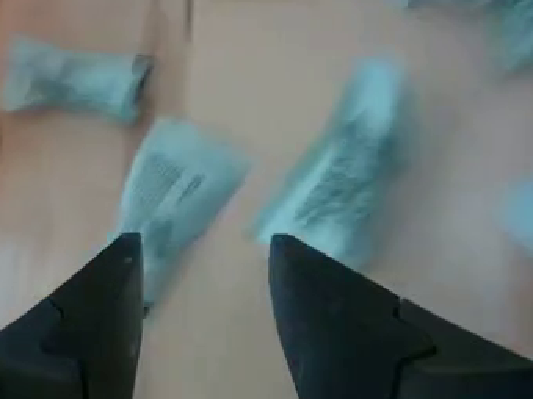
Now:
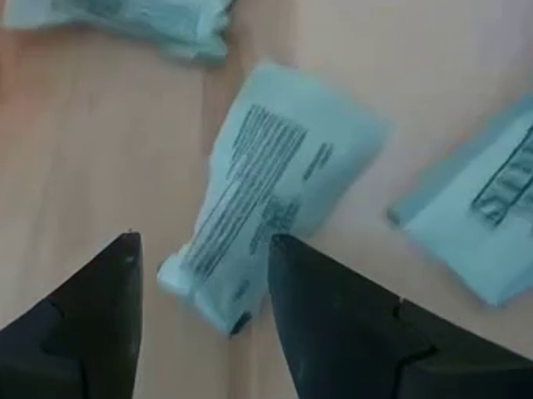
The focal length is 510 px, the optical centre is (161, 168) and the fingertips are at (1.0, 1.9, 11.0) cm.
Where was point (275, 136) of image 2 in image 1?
[163, 172]
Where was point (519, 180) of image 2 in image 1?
[325, 196]
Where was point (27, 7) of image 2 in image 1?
[13, 96]
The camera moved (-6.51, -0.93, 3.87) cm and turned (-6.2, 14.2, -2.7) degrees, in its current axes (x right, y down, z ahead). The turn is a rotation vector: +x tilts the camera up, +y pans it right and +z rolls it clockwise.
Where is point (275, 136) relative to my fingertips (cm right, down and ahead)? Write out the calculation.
Same point in image 1: (163, 172)
Lens distortion: small
With the camera's turn undone = (163, 172) rotated by (6.2, -14.2, 2.7) degrees = (35, 113)
Disparity in x = 35 - 275 = -240 px
Pixels from centre = 35 - 161 = -126 px
Depth = (focal length * move right - pixels from centre * move ahead) / disparity = (510 * (-6.51) - (-126) * 3.87) / (-240) = (-3320.1 - (-487.62)) / (-240) = -2832.48 / (-240) = 11.8 cm
Right of the camera = (x - centre x) * depth / focal length = (275 - 161) * 11.8 / 510 = 2.6 cm
Down from the camera = (y - centre y) * depth / focal length = (136 - 168) * 11.8 / 510 = -0.7 cm
Offset = (right, down, depth) - fingertips = (2.6, -0.7, 11.8) - (1.0, 1.9, 11.0) = (1.6, -2.6, 0.8) cm
Between the fingers? no
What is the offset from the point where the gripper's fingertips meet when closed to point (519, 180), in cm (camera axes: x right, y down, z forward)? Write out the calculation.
Same point in image 1: (325, 196)
Lens distortion: small
With the camera's turn undone = (325, 196) rotated by (6.2, -14.2, 2.7) degrees = (193, 145)
Disparity in x = 193 - 519 = -326 px
Pixels from centre = 193 - 161 = 32 px
Depth = (focal length * move right - pixels from centre * move ahead) / disparity = (510 * (-6.51) - 32 * 3.87) / (-326) = (-3320.1 - 123.84) / (-326) = -3443.94 / (-326) = 10.6 cm
Right of the camera ~ 7.6 cm
Down from the camera ~ 0.3 cm
Offset = (right, down, depth) - fingertips = (7.6, 0.3, 10.6) - (1.0, 1.9, 11.0) = (6.6, -1.6, -0.4) cm
Between the fingers? no
